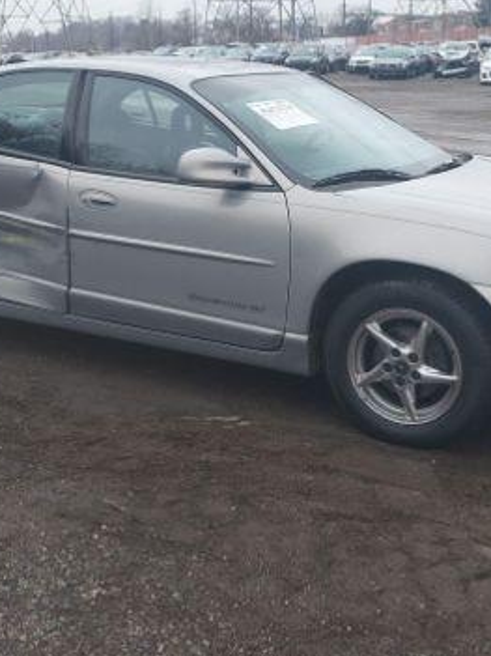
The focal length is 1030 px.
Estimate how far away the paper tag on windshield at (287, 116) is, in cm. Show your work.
Edge pixels: (247, 103), (317, 121)
True size ~ 33.6 cm
Size in the image = sqrt((317 - 247)**2 + (121 - 103)**2) = 72 px
Distance from the camera = focal length * true size / size in the image = 1030 * 33.6 / 72 = 480.7 cm
